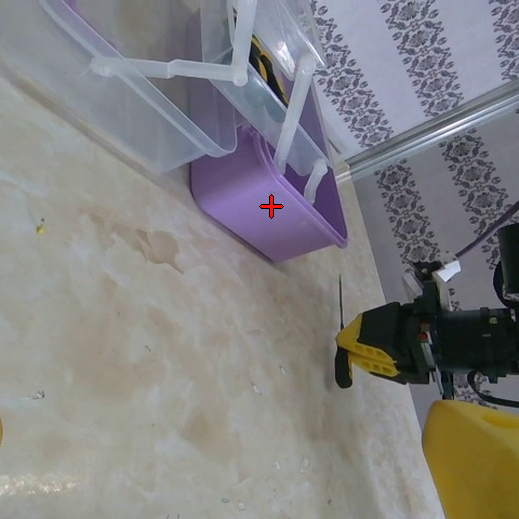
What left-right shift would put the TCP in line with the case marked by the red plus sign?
4.5 centimeters to the right
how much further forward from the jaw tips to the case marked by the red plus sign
About 24.3 centimeters
